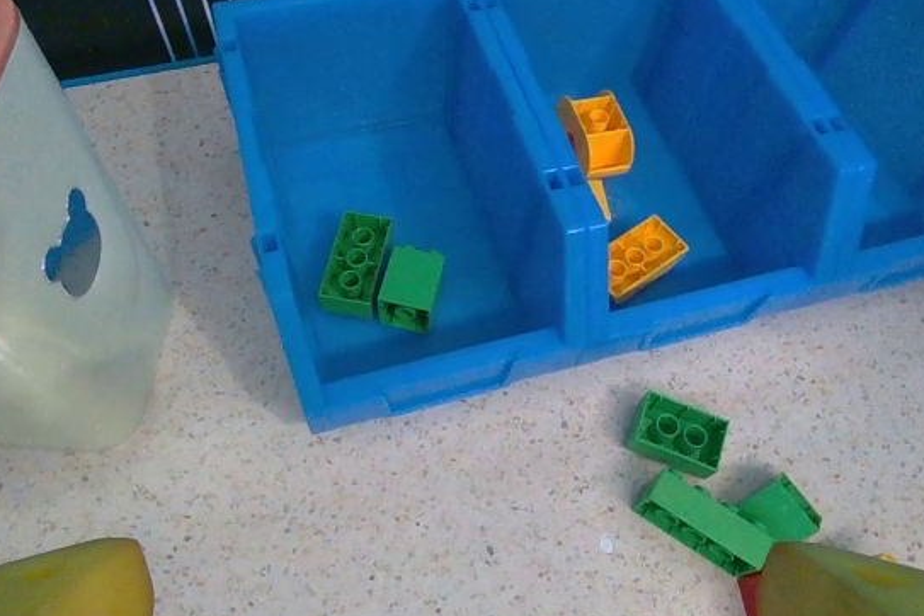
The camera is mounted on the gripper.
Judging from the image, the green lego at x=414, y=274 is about 49 millimeters long.
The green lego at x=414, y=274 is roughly 33 millimeters across.
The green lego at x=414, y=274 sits 393 millimeters from the camera.
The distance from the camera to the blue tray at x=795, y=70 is 372 millimeters.
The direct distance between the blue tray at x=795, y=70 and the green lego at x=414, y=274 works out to 246 millimeters.
